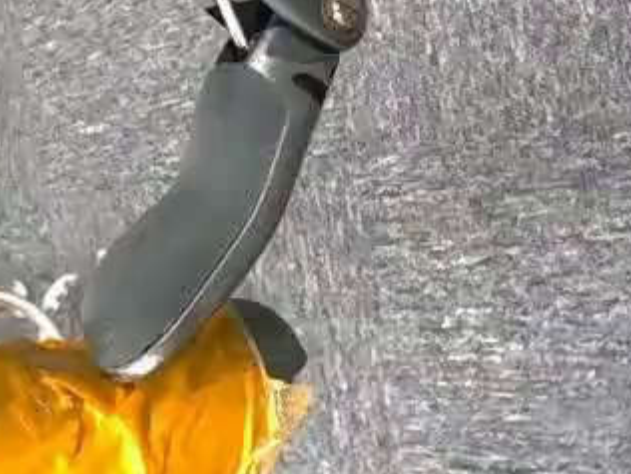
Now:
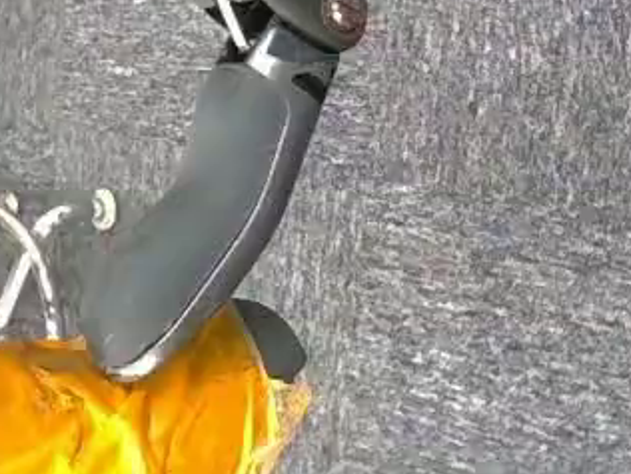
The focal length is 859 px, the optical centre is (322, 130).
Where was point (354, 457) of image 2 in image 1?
[411, 441]
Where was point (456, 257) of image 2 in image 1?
[456, 210]
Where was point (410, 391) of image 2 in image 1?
[447, 357]
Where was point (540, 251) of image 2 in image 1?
[535, 178]
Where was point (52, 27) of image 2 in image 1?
[18, 107]
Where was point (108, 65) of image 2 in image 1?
[79, 127]
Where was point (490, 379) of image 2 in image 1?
[521, 321]
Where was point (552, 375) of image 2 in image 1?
[580, 298]
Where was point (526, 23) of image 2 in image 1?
out of view
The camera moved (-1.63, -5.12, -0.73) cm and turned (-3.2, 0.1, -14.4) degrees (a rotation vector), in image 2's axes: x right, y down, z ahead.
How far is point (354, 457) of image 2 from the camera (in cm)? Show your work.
Same point in image 1: (411, 441)
Lens distortion: small
Corrected for the turn = (411, 441) rotated by (3.2, -0.1, 14.4) degrees = (335, 400)
Parallax in y = 400 − 457 = -57 px
Pixels from centre = 400 − 130 = 270 px
Depth = (focal length × move down − pixels from centre × move ahead) ÷ parallax = (859 × (-5.12) − 270 × (-0.73)) ÷ (-57) = (-4398.08 − (-197.1)) ÷ (-57) = -4200.98 ÷ (-57) = 73.7 cm
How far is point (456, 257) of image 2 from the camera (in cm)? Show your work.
Same point in image 1: (456, 210)
Lens distortion: small
Corrected for the turn = (456, 210) rotated by (3.2, -0.1, 14.4) degrees = (436, 193)
Parallax in y = 193 − 257 = -64 px
Pixels from centre = 193 − 130 = 63 px
Depth = (focal length × move down − pixels from centre × move ahead) ÷ parallax = (859 × (-5.12) − 63 × (-0.73)) ÷ (-64) = (-4398.08 − (-45.99)) ÷ (-64) = -4352.09 ÷ (-64) = 68.0 cm
